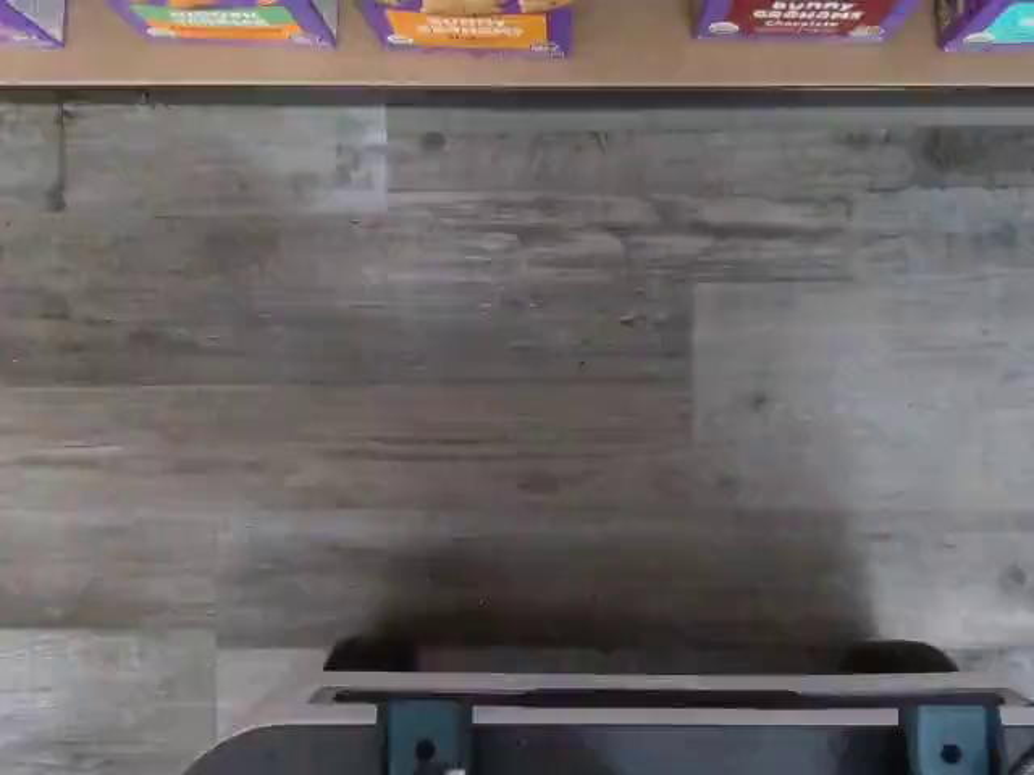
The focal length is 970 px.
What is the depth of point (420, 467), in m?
0.794
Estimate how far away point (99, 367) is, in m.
0.801
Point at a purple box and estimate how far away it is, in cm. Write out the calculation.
Pixel: (533, 28)
Edges: (374, 29), (571, 29)
Size in pixels = 571 - 374 = 197 px
Actual size ~ 13.6 cm
Depth = focal length * actual size / size in pixels = 970 * 13.6 / 197 = 67.0 cm
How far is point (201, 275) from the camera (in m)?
0.798
